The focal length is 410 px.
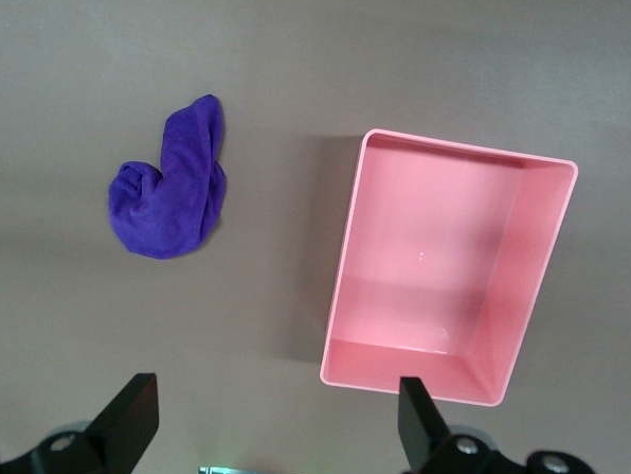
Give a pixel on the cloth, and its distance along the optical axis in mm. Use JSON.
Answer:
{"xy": [172, 187], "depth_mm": 519}

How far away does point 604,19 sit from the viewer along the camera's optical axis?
1.646 ft

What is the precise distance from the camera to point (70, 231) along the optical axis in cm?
57.4

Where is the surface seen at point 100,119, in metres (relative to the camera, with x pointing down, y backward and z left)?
(-0.155, -0.532, 0.284)

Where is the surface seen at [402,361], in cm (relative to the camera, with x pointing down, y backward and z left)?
(17.9, -59.5, -12.6)

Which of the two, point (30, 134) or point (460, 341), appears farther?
point (460, 341)

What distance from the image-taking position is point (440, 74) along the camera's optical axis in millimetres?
519

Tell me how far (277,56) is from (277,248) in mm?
253

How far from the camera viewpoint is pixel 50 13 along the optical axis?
49.7cm

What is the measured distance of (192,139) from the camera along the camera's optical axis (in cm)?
52.2

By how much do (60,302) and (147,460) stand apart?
308 mm

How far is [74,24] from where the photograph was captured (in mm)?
500

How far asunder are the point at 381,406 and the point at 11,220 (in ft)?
2.029

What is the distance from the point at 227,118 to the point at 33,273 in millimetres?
369

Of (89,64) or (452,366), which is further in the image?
(452,366)

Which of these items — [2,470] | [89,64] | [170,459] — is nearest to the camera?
[2,470]

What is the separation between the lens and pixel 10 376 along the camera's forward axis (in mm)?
639

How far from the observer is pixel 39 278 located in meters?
0.593
